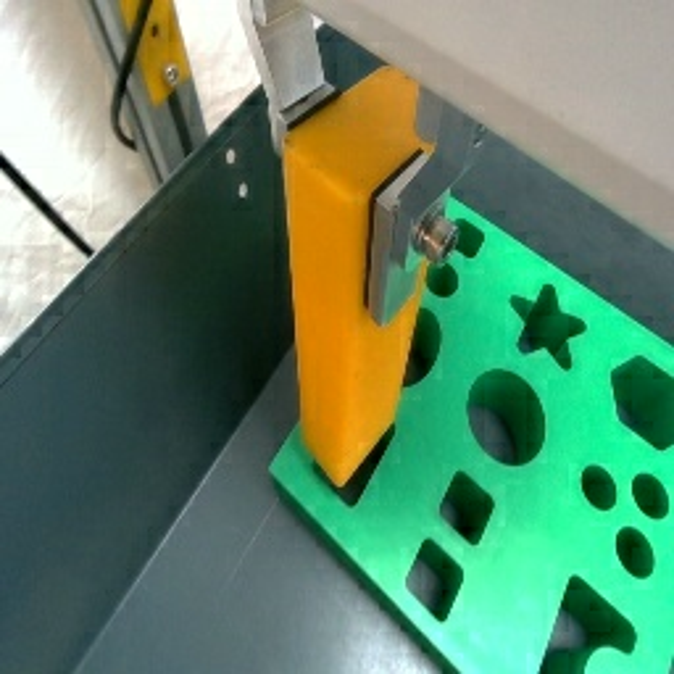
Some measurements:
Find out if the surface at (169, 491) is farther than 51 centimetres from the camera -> no
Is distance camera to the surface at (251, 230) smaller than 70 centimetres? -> yes
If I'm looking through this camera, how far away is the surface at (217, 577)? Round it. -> approximately 28 centimetres
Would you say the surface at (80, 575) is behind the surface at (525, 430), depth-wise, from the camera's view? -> no
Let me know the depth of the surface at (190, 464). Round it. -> approximately 30 centimetres
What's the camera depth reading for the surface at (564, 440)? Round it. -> approximately 27 centimetres
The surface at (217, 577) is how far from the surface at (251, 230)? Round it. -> approximately 18 centimetres
